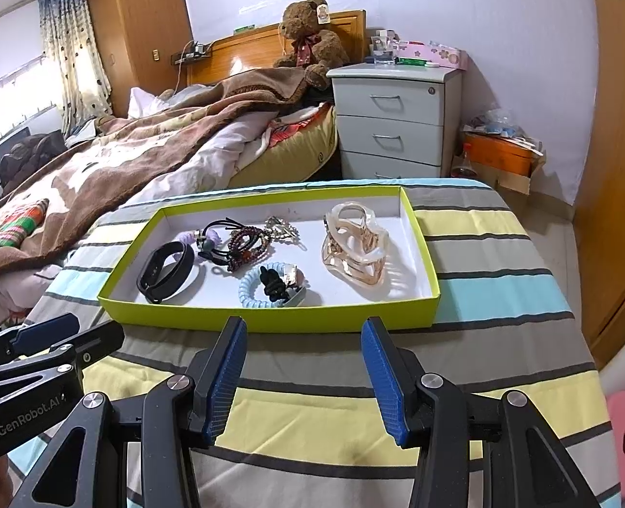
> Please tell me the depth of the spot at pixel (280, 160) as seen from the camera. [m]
0.889m from the camera.
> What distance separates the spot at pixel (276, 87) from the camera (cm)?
Looks like 99.9cm.
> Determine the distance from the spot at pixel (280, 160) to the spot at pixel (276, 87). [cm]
36.3cm or so.
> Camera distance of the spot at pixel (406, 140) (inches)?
It's 35.1in away.
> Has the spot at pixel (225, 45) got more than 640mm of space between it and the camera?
Yes
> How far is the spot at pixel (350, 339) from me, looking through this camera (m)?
Its depth is about 0.200m.
